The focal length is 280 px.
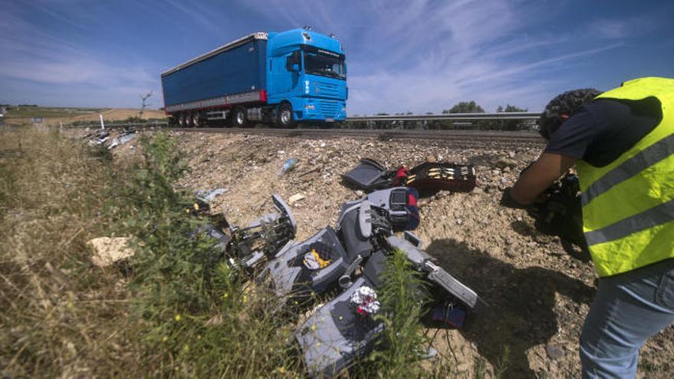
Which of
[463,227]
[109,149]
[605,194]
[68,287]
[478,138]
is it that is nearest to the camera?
[605,194]

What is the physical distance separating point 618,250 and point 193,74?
61.0 feet

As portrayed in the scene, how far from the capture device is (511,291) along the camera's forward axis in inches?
104

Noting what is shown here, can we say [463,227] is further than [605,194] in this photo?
Yes

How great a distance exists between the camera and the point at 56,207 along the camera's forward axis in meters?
3.15

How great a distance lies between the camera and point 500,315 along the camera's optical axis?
2.50 m

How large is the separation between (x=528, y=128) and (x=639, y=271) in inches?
363

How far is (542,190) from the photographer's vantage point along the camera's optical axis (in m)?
1.65

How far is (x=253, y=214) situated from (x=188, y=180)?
3352 mm

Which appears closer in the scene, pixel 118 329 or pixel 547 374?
pixel 118 329

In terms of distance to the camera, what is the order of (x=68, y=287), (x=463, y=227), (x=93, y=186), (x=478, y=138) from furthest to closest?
1. (x=478, y=138)
2. (x=93, y=186)
3. (x=463, y=227)
4. (x=68, y=287)

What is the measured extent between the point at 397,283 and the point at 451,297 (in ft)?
2.95

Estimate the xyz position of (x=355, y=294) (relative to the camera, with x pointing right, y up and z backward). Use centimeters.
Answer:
(13, -75, -202)

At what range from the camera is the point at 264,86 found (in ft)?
35.5

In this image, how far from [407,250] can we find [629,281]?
4.18ft

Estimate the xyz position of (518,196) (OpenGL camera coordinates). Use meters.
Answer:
(1.14, -0.04, -1.79)

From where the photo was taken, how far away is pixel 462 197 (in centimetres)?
357

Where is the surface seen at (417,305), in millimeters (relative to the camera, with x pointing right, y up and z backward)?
(518, -741, -1817)

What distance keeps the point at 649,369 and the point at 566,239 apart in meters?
1.02

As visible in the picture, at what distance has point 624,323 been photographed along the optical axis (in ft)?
4.37

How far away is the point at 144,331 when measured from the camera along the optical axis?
1576 mm

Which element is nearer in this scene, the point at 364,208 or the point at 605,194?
the point at 605,194

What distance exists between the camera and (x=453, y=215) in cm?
342
